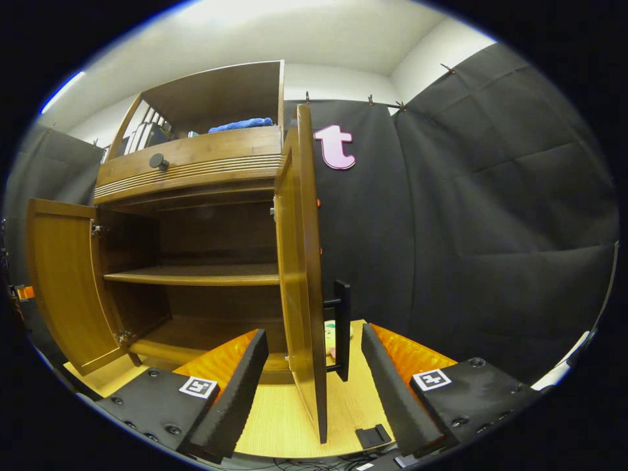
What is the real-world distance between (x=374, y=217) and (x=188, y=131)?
102.4cm

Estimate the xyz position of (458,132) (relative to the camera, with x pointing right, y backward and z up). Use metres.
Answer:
(0.664, -0.677, 0.538)

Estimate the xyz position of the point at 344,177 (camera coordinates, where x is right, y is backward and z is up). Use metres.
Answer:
(0.149, -0.976, 0.319)

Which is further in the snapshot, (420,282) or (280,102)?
(420,282)

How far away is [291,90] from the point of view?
1.029 meters

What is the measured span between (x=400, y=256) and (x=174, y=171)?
99.3 cm

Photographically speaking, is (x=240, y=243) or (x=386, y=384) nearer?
(x=386, y=384)

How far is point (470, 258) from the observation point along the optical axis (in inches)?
26.87

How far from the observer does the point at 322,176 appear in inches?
38.02

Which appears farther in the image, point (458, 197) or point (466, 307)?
point (458, 197)

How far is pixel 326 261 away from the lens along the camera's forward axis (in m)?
0.966

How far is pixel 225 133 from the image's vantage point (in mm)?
408

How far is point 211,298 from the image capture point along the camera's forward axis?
2.248 ft

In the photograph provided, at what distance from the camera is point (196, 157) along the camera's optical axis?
0.394 m

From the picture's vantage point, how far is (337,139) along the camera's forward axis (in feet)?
3.193

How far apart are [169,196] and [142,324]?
1.740 feet

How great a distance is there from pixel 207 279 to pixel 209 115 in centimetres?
83.3
